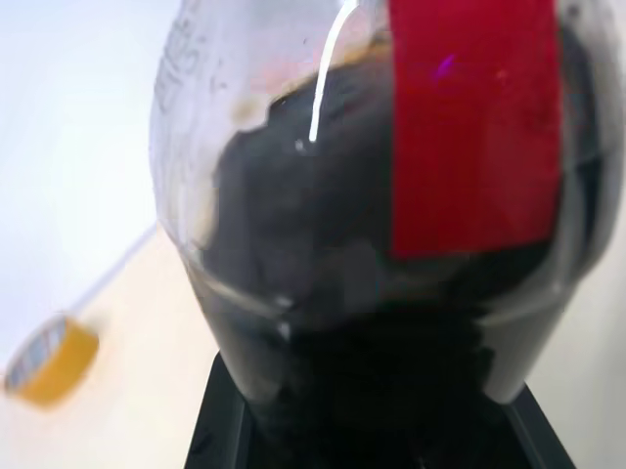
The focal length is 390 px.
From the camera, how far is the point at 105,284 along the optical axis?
53.4cm

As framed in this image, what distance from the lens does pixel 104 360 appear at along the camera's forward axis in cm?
42.8

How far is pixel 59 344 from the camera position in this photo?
16.06 inches

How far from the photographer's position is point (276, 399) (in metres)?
0.07

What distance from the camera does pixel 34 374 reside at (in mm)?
393

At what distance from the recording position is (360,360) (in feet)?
0.21

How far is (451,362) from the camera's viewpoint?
0.226 ft

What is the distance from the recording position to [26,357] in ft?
1.43

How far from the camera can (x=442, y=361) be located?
0.224 feet

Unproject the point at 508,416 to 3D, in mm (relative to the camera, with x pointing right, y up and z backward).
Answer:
(32, -30, -64)
